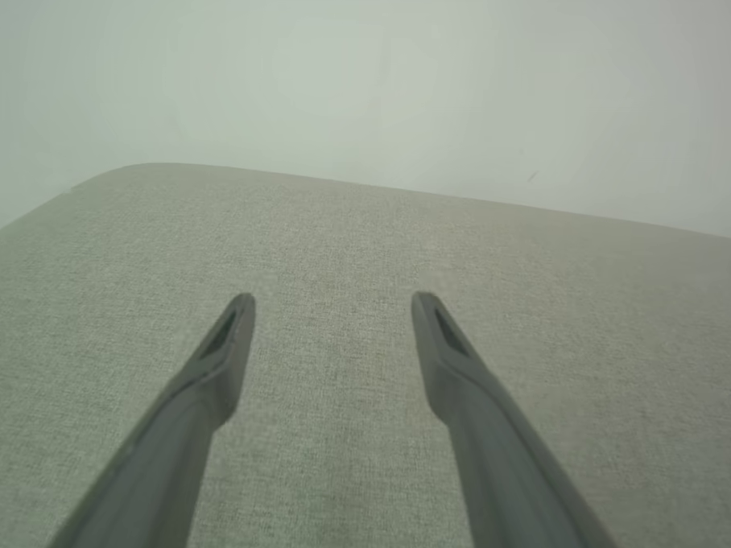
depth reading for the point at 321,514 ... 16 cm
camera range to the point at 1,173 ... 65 cm
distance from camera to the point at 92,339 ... 22 cm
